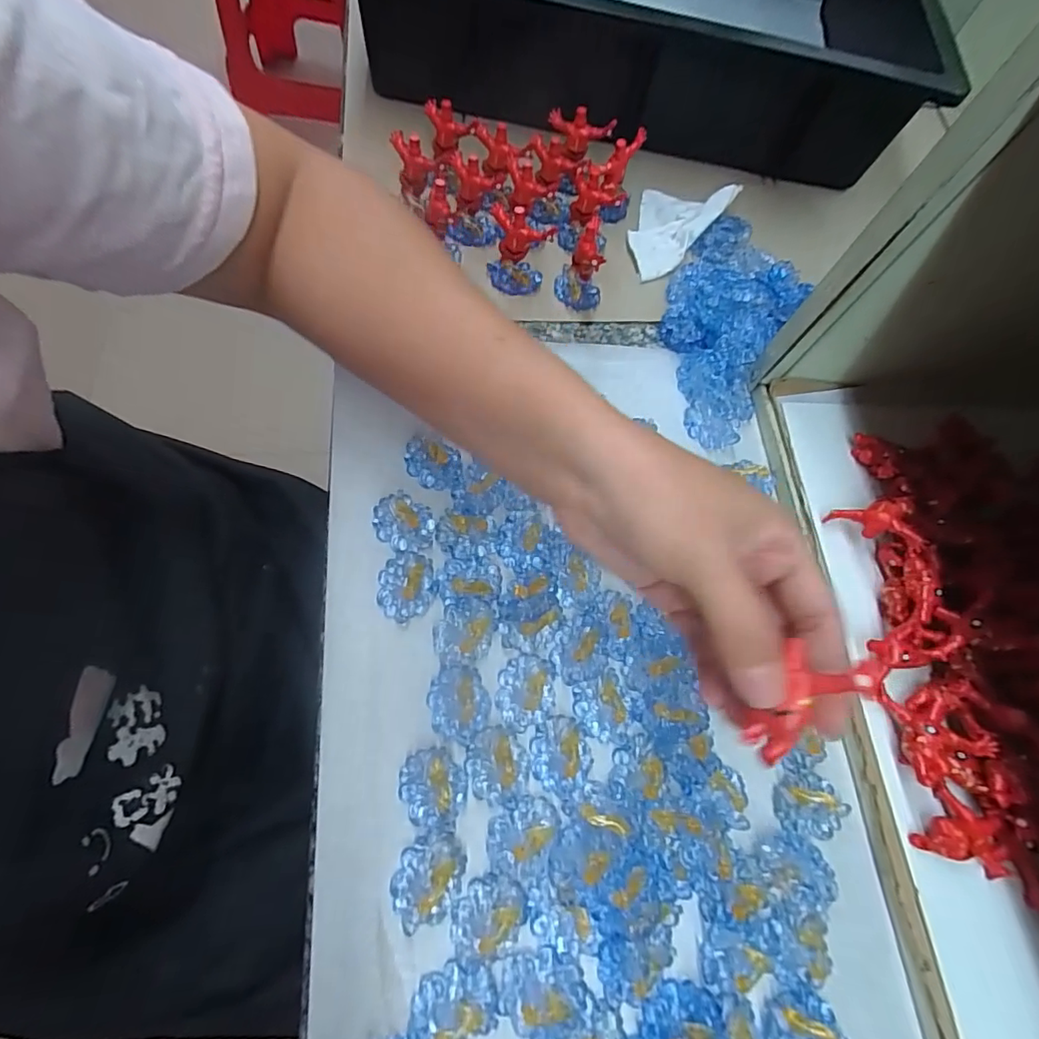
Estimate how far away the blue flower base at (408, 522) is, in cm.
29.8
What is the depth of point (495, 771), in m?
0.254
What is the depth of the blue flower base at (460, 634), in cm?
27.8
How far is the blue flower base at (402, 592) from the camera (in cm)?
28.6
